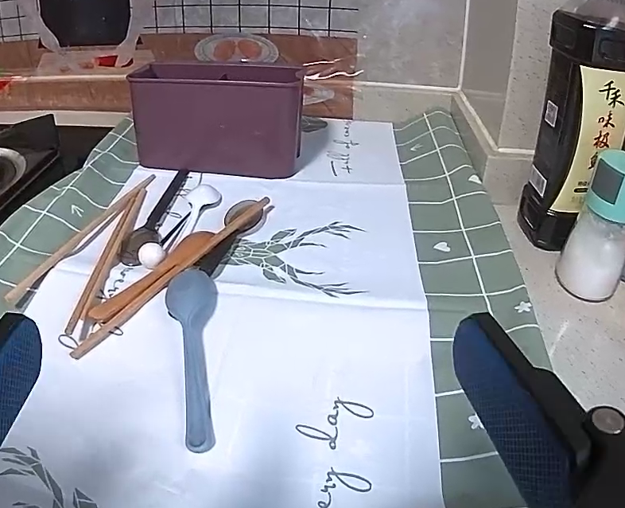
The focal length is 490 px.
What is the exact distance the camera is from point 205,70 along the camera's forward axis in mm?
522

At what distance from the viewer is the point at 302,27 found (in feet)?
1.947

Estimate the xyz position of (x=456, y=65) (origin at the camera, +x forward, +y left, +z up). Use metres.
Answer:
(0.609, -0.202, 0.246)

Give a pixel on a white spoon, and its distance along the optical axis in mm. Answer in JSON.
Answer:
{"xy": [203, 202], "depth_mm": 463}

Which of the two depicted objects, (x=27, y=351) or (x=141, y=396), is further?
(x=141, y=396)

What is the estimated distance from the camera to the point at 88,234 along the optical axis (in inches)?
15.84

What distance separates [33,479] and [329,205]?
0.356 meters

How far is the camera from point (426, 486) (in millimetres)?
243

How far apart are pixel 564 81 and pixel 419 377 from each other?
0.849ft

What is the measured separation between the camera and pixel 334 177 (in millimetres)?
522

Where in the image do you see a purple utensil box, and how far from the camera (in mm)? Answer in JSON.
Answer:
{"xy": [219, 119], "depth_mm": 482}

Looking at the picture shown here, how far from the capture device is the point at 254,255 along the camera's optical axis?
410 mm

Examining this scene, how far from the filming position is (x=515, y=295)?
0.354m

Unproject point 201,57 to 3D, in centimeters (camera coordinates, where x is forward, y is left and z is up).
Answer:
(62.5, 15.1, 26.9)

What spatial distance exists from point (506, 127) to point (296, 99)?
21.8cm

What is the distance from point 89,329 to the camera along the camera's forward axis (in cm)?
32.1

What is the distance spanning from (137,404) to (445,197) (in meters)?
0.350

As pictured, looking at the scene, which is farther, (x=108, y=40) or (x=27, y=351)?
(x=108, y=40)

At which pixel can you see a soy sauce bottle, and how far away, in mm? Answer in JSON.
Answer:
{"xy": [584, 119], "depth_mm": 347}

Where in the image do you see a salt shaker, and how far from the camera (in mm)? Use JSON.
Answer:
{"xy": [604, 226], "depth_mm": 335}

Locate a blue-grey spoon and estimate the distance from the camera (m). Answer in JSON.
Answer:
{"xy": [195, 349], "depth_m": 0.311}

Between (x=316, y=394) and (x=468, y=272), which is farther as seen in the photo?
(x=468, y=272)
